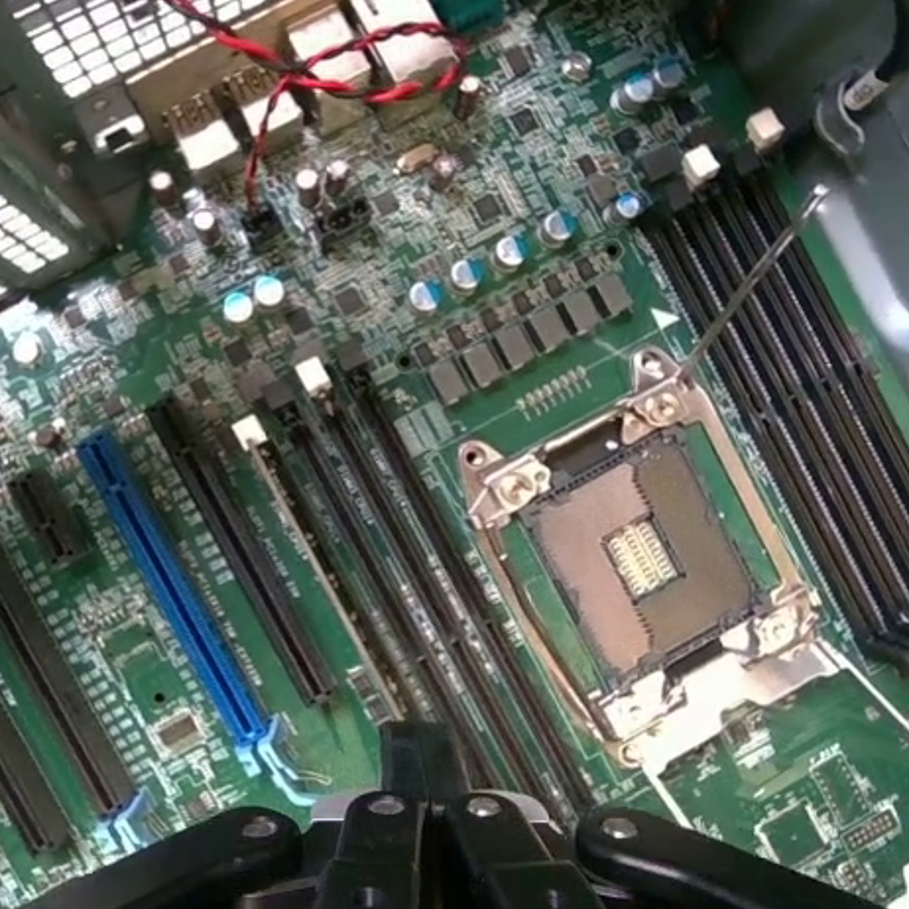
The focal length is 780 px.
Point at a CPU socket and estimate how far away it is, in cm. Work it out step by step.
Pixel: (640, 555)
Edges: (522, 626), (764, 500)
Size in the image = sqrt((764 - 522)^2 + (626 - 500)^2) = 273 px
Real size: about 7.8 cm
Distance from the camera = focal length * real size / size in the image = 780 * 7.8 / 273 = 22.3 cm
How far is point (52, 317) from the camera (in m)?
0.210
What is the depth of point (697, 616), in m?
0.216
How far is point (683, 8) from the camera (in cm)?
21.8
